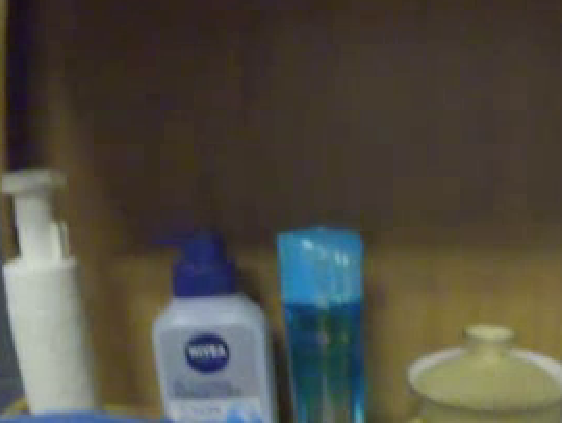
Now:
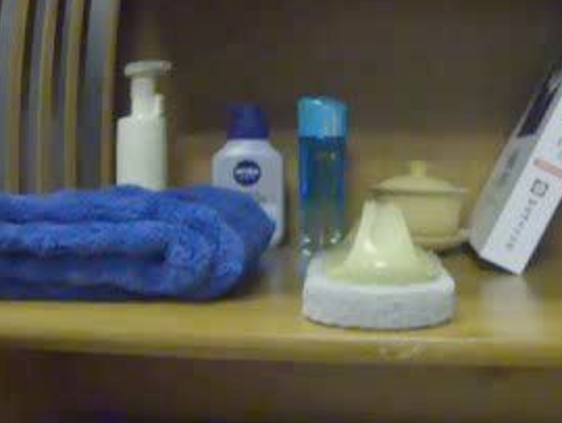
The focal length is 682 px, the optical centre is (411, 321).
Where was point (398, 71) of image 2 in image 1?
[451, 149]
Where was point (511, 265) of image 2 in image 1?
out of view
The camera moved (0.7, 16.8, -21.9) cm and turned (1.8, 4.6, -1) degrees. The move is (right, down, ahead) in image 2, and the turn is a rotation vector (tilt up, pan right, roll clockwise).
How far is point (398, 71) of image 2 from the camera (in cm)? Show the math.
Same point in image 1: (451, 149)
Lens distortion: too large to triangulate
Depth by eye ≈ 59.9 cm
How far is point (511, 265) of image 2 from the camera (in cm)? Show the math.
Same point in image 1: out of view, so can't triangulate
Depth by eye ≈ 47.6 cm
